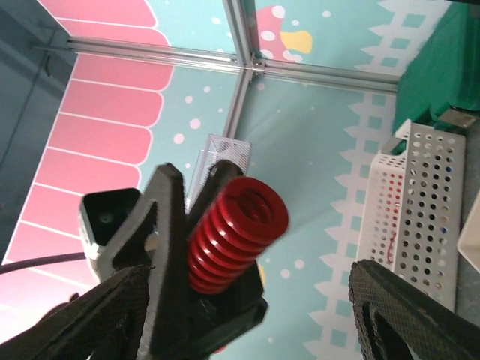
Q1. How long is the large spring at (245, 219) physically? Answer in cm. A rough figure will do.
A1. Estimated 5 cm.

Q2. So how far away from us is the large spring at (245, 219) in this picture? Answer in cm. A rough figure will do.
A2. Close to 11 cm.

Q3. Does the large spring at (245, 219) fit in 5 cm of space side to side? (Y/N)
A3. Y.

